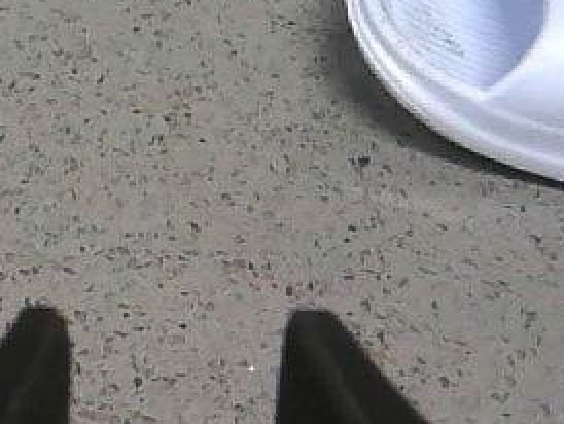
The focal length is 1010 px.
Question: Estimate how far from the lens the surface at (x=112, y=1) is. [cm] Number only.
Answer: 29.9

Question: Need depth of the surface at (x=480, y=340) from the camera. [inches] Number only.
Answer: 10.5

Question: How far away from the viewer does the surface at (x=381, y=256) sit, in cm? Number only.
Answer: 27.3

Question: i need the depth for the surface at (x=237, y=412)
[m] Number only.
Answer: 0.239

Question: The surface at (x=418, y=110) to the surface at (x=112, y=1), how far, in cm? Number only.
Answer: 9.7

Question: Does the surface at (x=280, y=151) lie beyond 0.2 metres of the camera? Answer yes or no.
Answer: Yes.

